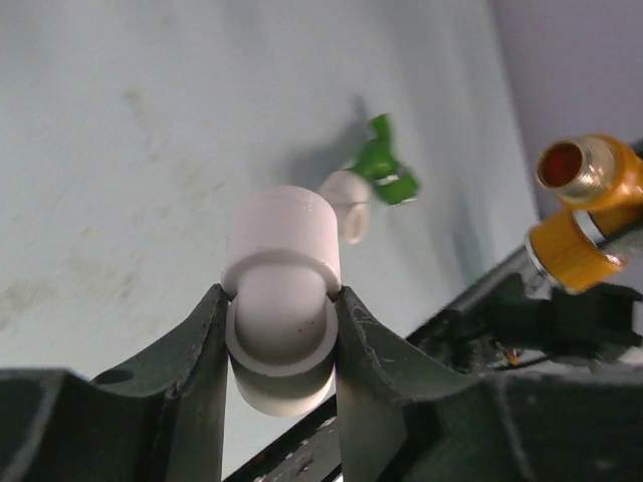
A horizontal line sweeps up the photo from the bottom edge. Which of the white elbow fitting seen at (281, 283) or the green tap seen at (379, 168) does it touch first?

the white elbow fitting

If your eyes travel down the frame, which of the green tap seen at (379, 168) or the white elbow fitting seen at (281, 283) is the final one they meet?

the white elbow fitting

After swapping the positions of the white elbow fitting seen at (281, 283) and the green tap seen at (379, 168) in an editor, which side of the green tap seen at (379, 168) is the white elbow fitting seen at (281, 283) on, right or left?

right

To move the green tap seen at (379, 168) onto the spot of the white elbow fitting seen at (281, 283) by the shortest path, which way does it go in the image, left or right?

left

